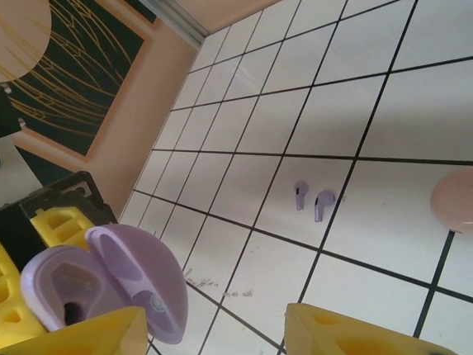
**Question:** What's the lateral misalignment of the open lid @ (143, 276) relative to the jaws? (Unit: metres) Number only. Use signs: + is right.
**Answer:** -0.023

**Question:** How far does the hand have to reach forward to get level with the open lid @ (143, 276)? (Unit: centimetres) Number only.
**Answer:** 1.5

